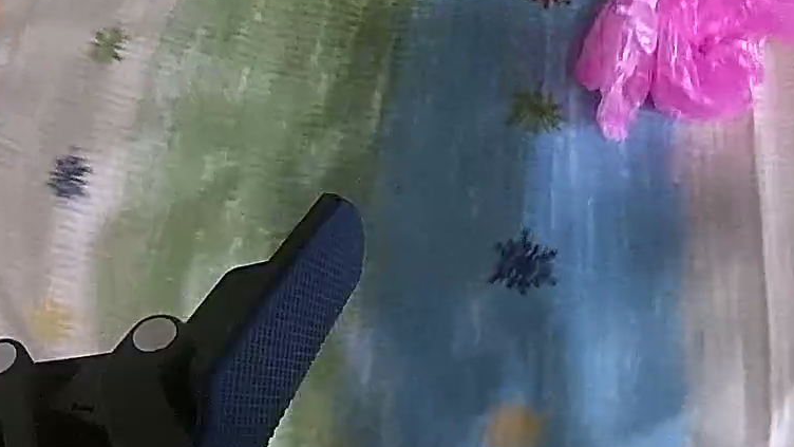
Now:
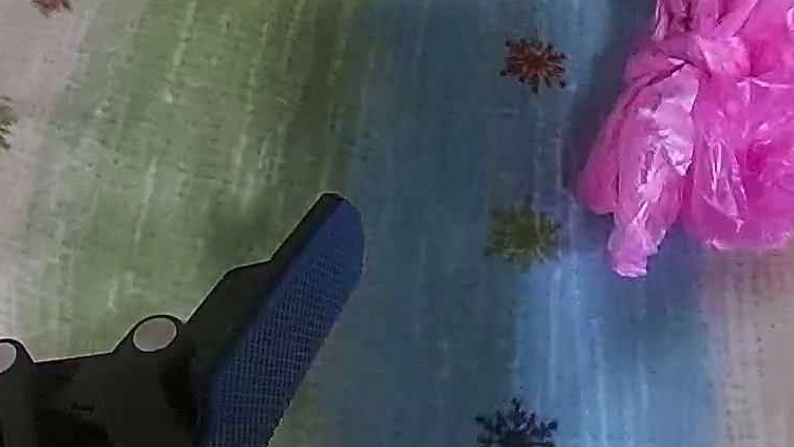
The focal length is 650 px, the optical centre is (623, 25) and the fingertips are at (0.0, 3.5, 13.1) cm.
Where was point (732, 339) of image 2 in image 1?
[696, 198]
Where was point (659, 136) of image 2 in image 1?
[631, 25]
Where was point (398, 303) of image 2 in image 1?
[438, 163]
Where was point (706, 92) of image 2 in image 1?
out of view
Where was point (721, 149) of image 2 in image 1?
[677, 35]
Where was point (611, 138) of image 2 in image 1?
[598, 31]
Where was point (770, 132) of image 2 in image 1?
[719, 30]
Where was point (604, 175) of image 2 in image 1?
[593, 58]
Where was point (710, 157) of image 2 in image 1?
[669, 42]
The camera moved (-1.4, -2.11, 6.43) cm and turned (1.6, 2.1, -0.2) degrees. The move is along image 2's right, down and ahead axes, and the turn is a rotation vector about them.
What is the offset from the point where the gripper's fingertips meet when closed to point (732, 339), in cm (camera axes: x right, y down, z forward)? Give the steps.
In image 1: (696, 198)
Lens distortion: too large to triangulate
Estimated depth ≈ 17.6 cm
Right of the camera ≈ 3.3 cm
Down from the camera ≈ 9.4 cm
From the fingertips = (right, down, depth) - fingertips = (3.3, 9.4, 17.6) - (0.0, 3.5, 13.1) = (3.3, 5.9, 4.5) cm
Between the fingers? no
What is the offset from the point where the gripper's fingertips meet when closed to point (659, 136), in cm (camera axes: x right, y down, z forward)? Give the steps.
In image 1: (631, 25)
Lens distortion: small
With the camera's turn undone = (631, 25) rotated by (-1.6, -2.1, 0.2) degrees = (607, 43)
Disparity in y = 43 - 136 = -93 px
Pixels from centre = 43 - 25 = 18 px
Depth = (focal length · move down - pixels from centre · move ahead) / disparity = (650 · (-2.11) - 18 · 6.43) / (-93) = (-1371.5 - 115.74) / (-93) = -1487.24 / (-93) = 16.0 cm
Right of the camera = (x - centre x) · depth / focal length = (659 - 623) · 16.0 / 650 = 0.9 cm
Down from the camera = (y - centre y) · depth / focal length = (136 - 25) · 16.0 / 650 = 2.7 cm
From the fingertips = (right, down, depth) - fingertips = (0.9, 2.7, 16.0) - (0.0, 3.5, 13.1) = (0.9, -0.8, 2.9) cm
Between the fingers? no
